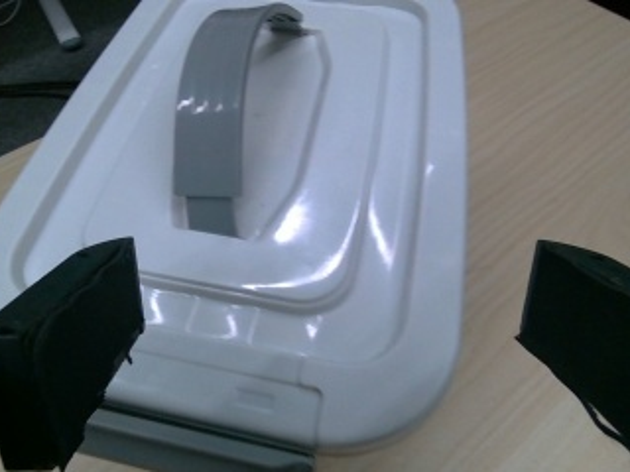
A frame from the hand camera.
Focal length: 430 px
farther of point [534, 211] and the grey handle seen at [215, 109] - Point [534, 211].
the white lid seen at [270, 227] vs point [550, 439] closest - The white lid seen at [270, 227].
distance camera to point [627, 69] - 40.6 cm.
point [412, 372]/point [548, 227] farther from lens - Point [548, 227].
